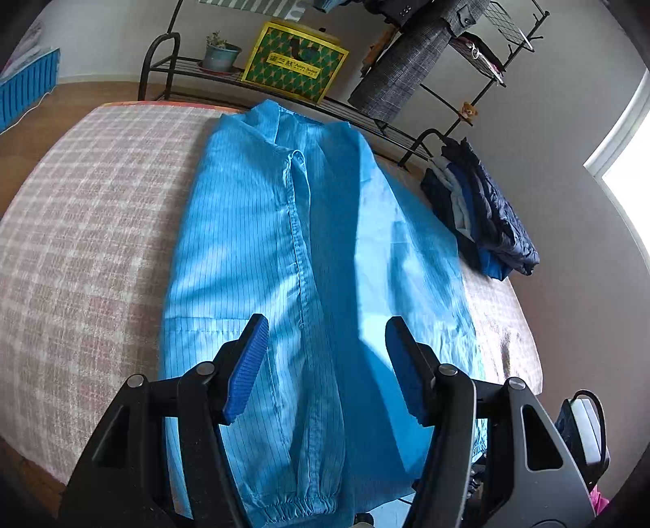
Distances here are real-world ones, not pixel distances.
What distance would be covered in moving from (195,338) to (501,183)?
1.620 meters

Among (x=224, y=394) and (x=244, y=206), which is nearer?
(x=224, y=394)

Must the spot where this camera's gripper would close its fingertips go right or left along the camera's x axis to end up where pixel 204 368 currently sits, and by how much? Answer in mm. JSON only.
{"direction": "left", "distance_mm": 40}

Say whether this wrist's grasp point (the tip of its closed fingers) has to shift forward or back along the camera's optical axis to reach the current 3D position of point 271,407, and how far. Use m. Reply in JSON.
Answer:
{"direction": "forward", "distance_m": 0.054}

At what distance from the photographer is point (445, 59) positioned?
1035 millimetres

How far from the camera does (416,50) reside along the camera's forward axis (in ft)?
2.048

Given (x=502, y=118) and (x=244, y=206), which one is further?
(x=502, y=118)

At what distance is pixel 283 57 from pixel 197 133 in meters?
0.632

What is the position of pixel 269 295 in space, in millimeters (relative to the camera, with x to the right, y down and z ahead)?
(-55, 36, 242)

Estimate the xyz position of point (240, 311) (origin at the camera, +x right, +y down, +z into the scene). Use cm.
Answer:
(-7.9, 4.9, 22.1)

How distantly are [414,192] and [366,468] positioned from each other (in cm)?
58.5

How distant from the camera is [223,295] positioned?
219 millimetres

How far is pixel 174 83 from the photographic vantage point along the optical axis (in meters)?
0.905

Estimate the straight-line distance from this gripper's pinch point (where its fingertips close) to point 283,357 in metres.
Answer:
0.110

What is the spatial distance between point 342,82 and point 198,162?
1.112 metres

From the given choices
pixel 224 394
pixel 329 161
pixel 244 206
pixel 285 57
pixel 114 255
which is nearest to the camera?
pixel 224 394

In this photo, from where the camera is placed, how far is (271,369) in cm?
20.5

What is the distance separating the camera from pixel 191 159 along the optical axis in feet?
1.071

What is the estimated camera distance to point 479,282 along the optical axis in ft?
1.663

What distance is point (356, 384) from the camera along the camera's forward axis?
21.1 centimetres

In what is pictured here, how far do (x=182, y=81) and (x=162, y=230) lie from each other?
1276 millimetres

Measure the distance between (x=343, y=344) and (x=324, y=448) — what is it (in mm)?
105

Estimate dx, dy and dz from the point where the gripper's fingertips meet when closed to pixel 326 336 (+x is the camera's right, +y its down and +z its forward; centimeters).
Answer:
(0.1, 4.3, 11.3)

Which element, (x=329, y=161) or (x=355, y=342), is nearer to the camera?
(x=355, y=342)

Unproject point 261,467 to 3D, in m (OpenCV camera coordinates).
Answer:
(-0.053, 0.171, 0.149)

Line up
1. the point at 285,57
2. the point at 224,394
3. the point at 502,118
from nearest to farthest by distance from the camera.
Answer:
1. the point at 224,394
2. the point at 285,57
3. the point at 502,118

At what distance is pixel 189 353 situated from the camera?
6.87 inches
